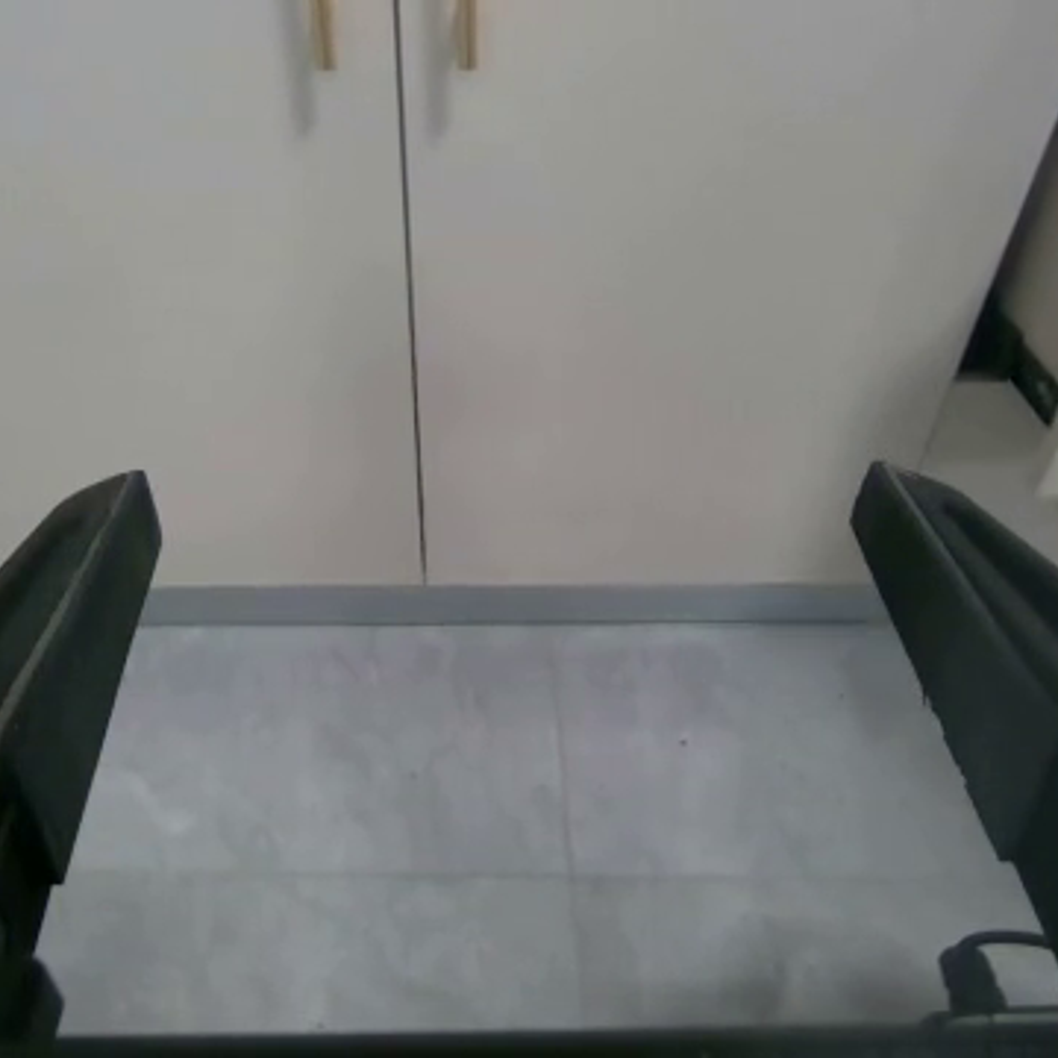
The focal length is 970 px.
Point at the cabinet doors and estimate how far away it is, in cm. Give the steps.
Position in the image: (680, 265)
Edge pixels: (412, 292), (980, 292)
Size in the image = 980 - 412 = 568 px
Real size: about 41.2 cm
Distance from the camera = focal length * real size / size in the image = 970 * 41.2 / 568 = 70.4 cm
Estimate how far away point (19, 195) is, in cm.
65.5
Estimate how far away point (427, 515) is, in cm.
86.1
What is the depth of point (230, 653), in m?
1.020
